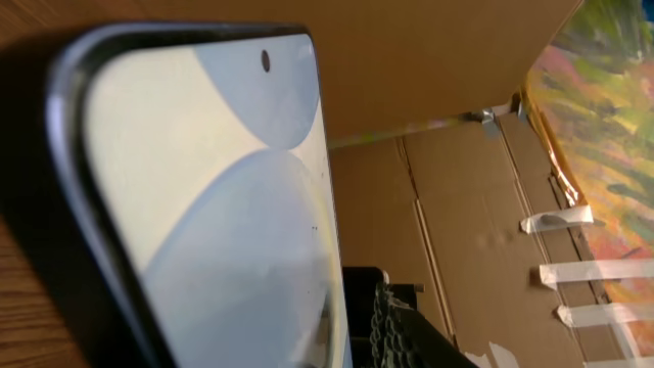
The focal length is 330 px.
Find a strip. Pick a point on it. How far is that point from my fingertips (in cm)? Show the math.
Where the fingertips would meet: pixel (324, 302), depth ≈ 9.5 cm
Strip: pixel (568, 218), depth ≈ 94.9 cm
Forward = object depth − fingertip depth = 94.9 − 9.5 = 85.4 cm
Right of the fingertips ≈ 69.6 cm
Down from the fingertips ≈ 6.3 cm
Total distance = √(forward² + right² + down²) = √(85.4² + 69.6² + 6.3²) = 110.3 cm
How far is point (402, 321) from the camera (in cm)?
7.2
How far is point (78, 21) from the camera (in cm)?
33.1
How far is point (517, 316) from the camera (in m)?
0.90
